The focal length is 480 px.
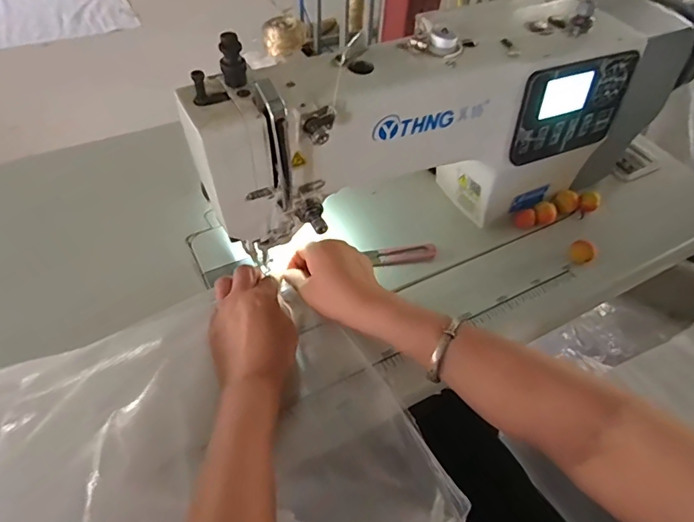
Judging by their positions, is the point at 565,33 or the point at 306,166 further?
the point at 565,33

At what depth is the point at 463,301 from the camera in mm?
662

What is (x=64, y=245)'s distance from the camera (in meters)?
0.59

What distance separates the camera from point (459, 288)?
0.66m

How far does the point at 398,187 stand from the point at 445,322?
24.5 centimetres

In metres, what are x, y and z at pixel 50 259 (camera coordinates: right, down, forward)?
(-0.345, -0.002, 0.574)

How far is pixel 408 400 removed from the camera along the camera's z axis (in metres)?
0.47

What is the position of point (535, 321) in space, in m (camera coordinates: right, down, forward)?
(0.207, 0.066, 0.519)

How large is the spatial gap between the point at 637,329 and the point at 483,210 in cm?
67.4

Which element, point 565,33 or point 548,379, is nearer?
point 548,379

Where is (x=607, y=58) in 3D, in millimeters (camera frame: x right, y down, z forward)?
(254, -197, 458)

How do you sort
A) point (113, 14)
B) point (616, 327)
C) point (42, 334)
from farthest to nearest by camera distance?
point (113, 14)
point (616, 327)
point (42, 334)

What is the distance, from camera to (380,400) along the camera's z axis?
452 mm

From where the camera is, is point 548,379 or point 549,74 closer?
point 548,379

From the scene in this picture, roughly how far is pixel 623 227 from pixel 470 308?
244mm

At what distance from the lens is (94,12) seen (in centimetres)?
223.1

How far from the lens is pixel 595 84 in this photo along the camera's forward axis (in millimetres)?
481

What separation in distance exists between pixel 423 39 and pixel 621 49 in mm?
206

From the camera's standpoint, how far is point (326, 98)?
0.38 meters

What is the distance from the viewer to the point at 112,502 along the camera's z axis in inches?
13.49

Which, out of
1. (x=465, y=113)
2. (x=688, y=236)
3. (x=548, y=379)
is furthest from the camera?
(x=688, y=236)

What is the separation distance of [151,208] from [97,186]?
0.220 ft

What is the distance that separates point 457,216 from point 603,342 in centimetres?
56.2
